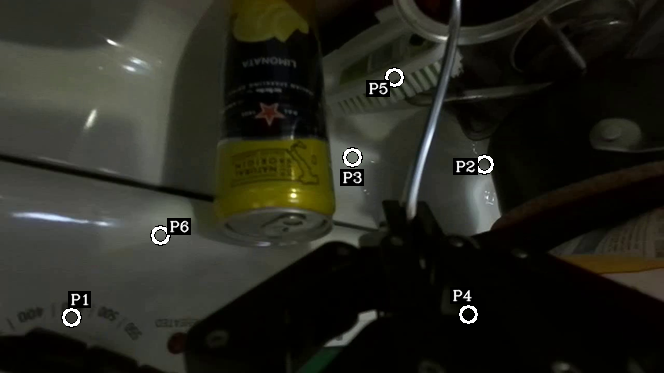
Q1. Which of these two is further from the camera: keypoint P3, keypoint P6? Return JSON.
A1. {"value": "keypoint P3"}

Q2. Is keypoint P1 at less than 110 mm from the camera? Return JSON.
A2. {"value": false}

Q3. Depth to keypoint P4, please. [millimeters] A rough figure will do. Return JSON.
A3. {"value_mm": 97}

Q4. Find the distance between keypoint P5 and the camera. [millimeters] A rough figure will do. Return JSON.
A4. {"value_mm": 247}

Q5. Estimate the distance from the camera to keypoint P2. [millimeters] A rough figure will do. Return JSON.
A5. {"value_mm": 452}

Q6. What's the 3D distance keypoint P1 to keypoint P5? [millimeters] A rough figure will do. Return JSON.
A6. {"value_mm": 212}

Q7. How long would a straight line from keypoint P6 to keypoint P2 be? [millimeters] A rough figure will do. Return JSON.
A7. {"value_mm": 381}

